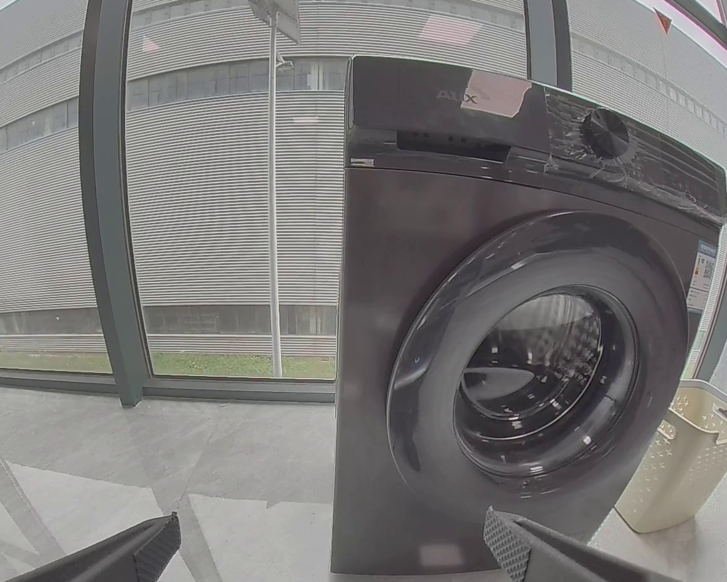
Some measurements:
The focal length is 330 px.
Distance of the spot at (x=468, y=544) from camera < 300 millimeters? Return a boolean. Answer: False
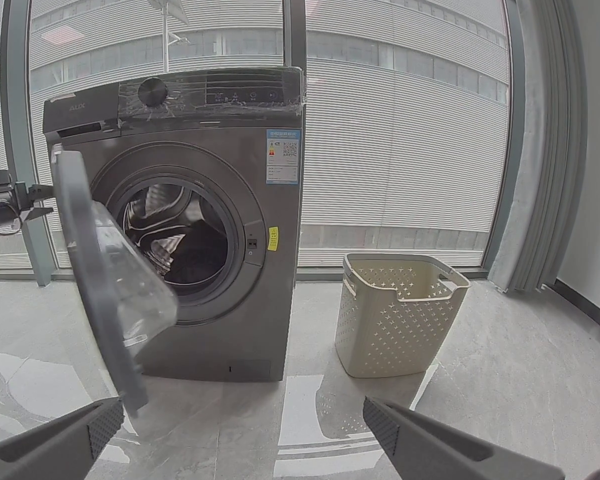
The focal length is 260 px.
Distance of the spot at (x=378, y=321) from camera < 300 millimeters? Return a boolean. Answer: False
